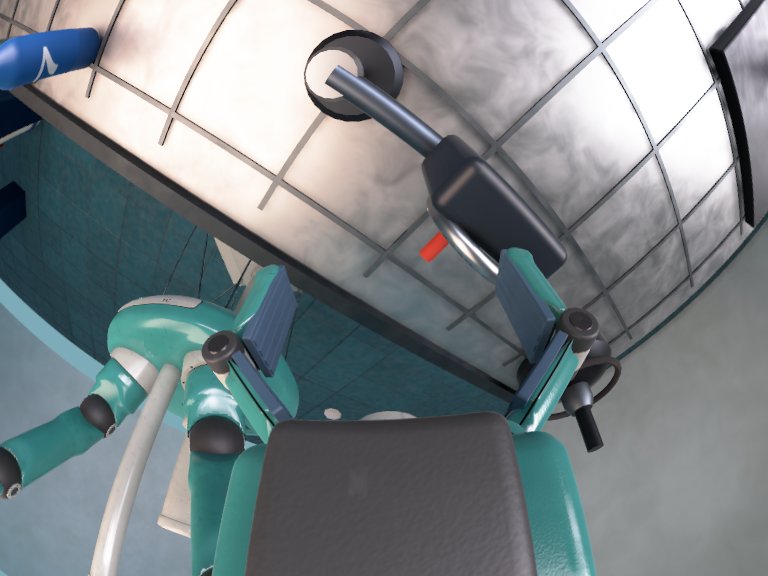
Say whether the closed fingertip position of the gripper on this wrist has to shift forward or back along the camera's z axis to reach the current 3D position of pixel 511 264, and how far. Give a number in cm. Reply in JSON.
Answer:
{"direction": "back", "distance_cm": 2.0}

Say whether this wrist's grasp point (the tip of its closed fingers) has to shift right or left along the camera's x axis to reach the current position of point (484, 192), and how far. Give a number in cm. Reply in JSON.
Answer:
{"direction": "right", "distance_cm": 4.3}

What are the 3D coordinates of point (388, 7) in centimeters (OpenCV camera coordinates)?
(0.5, -29.9, 23.3)

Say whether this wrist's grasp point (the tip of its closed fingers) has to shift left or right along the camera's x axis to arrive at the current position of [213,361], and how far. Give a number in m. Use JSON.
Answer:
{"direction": "left", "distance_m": 0.061}

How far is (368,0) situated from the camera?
0.227 meters

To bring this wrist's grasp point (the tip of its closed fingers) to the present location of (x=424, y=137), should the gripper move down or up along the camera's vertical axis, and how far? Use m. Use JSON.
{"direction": "up", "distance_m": 0.095}

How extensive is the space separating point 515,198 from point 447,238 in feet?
0.133

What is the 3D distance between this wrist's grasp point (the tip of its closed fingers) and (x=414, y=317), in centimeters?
38.3

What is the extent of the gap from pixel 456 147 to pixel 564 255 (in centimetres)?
8.7

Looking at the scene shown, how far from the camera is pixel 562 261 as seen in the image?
0.517ft

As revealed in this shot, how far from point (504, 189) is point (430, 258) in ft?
0.301

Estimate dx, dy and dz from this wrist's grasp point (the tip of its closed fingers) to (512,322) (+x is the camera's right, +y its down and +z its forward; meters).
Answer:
(0.048, 0.019, -0.017)

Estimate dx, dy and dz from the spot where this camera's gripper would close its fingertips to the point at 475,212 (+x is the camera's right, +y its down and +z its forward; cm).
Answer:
(4.0, -3.2, 0.7)

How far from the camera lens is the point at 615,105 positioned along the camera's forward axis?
277 millimetres

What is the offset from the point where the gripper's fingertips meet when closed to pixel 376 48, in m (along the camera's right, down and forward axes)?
(-0.013, -0.239, 0.112)

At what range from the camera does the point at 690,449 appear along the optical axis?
116.9cm

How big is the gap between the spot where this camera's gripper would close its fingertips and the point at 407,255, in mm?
304

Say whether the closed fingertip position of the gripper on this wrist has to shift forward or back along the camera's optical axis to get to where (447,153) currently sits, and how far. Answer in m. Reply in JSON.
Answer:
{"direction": "forward", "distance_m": 0.023}

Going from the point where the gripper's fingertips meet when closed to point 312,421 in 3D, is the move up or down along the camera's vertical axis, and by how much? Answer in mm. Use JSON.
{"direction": "down", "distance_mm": 22}

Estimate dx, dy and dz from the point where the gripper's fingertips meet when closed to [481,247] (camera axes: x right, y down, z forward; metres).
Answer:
(0.047, -0.017, 0.022)
